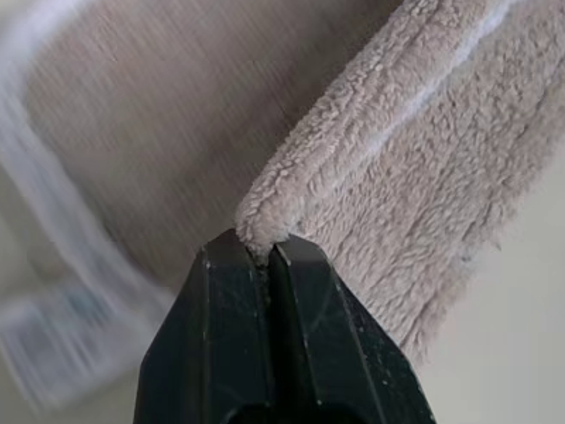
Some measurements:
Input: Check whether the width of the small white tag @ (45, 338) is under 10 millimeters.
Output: no
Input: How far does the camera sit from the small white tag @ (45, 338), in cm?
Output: ~12.6 centimeters
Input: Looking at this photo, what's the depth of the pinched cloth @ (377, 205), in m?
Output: ~0.113 meters
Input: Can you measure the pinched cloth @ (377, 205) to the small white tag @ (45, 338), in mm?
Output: ~78 millimeters
